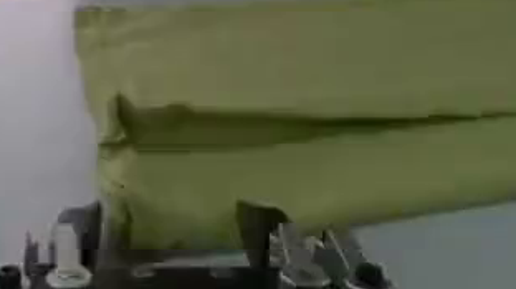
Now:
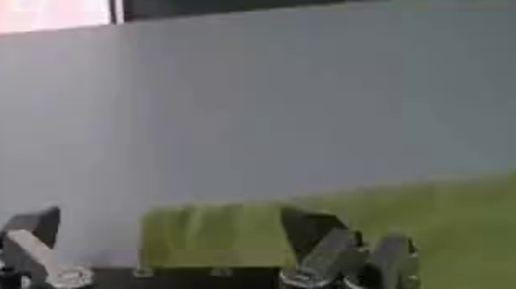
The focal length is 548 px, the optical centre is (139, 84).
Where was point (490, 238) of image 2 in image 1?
[245, 106]
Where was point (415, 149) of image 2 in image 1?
[227, 61]
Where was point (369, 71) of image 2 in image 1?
[222, 16]
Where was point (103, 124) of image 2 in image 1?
out of view
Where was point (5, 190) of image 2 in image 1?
out of view
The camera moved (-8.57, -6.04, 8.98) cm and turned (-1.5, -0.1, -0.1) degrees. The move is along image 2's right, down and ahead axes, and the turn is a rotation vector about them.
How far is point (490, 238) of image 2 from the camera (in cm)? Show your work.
Same point in image 1: (245, 106)
Lens distortion: small
With the camera's turn undone = (245, 106) rotated by (1.5, 0.1, 0.1) degrees = (246, 92)
Disparity in x = 246 - 490 = -244 px
Pixels from centre = 246 - 139 = 107 px
Depth = (focal length * move right - pixels from centre * move ahead) / disparity = (548 * (-8.57) - 107 * 8.98) / (-244) = (-4696.36 - 960.86) / (-244) = -5657.22 / (-244) = 23.2 cm
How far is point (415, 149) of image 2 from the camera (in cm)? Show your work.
Same point in image 1: (227, 61)
Lens distortion: small
With the camera's turn undone = (227, 61) rotated by (1.5, 0.1, 0.1) degrees = (228, 47)
Disparity in x = 228 - 415 = -187 px
Pixels from centre = 228 - 139 = 89 px
Depth = (focal length * move right - pixels from centre * move ahead) / disparity = (548 * (-8.57) - 89 * 8.98) / (-187) = (-4696.36 - 799.22) / (-187) = -5495.58 / (-187) = 29.4 cm
